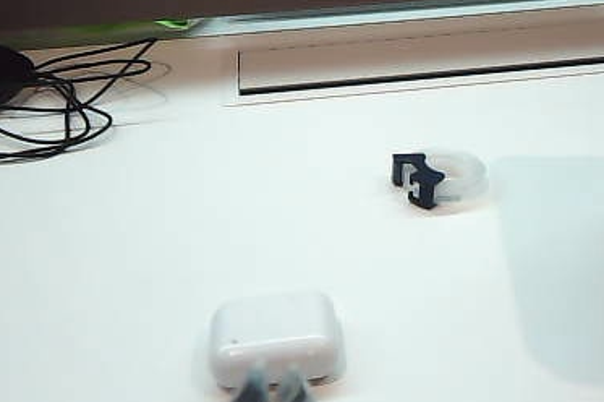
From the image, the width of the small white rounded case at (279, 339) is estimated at 4cm.
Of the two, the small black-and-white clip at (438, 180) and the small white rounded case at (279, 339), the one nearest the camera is the small white rounded case.
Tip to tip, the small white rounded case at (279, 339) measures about 6cm.
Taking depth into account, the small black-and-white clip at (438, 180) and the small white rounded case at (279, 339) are 15cm apart.
